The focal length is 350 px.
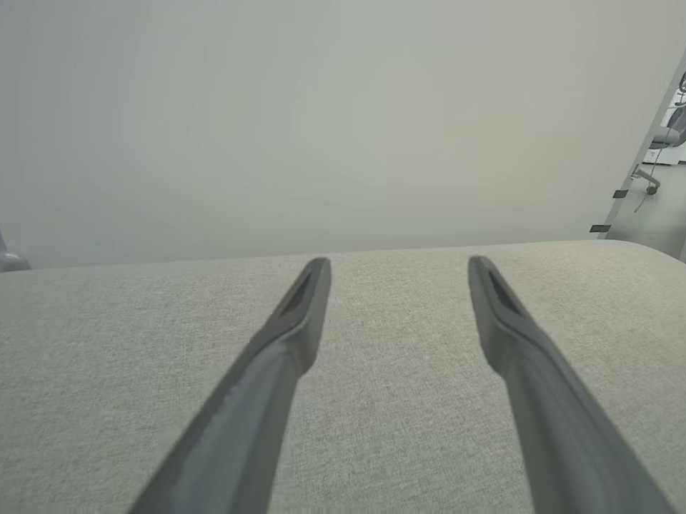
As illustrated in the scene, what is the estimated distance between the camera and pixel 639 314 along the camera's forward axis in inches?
13.58

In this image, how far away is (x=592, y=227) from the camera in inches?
30.73

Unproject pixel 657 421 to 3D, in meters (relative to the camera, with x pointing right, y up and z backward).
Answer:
(0.235, -0.125, -0.231)

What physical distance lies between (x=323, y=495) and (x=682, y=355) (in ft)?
1.167

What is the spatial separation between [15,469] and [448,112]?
630 mm

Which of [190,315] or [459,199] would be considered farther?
[459,199]

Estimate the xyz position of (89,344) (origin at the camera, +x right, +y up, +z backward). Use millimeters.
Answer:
(-184, -64, -273)

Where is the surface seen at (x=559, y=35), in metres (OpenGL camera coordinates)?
(0.363, 0.376, -0.526)

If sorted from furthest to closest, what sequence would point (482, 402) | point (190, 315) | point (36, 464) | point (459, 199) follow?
point (459, 199) → point (190, 315) → point (482, 402) → point (36, 464)

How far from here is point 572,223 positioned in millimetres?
761

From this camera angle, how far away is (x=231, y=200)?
597mm

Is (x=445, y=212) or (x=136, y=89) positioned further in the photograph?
(x=445, y=212)

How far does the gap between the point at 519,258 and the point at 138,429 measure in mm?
448

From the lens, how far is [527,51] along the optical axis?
0.534 metres

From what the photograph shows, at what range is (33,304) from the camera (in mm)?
312

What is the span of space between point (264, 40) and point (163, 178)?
25.7 cm

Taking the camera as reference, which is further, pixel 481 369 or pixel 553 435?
pixel 481 369

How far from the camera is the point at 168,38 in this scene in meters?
0.463

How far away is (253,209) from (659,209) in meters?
2.475

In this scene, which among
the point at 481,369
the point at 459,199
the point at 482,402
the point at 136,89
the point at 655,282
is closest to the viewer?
the point at 482,402

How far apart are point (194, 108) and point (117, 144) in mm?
122

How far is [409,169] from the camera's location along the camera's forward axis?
0.617 metres

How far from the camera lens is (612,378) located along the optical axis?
26.5 centimetres
